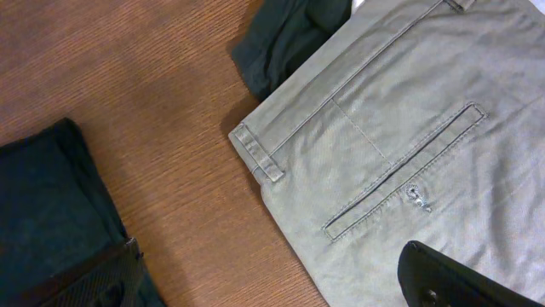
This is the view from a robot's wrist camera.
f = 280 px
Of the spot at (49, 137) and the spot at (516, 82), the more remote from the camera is the spot at (49, 137).
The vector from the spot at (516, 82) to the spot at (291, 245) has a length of 20 centimeters.
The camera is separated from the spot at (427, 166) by 20 centimeters.
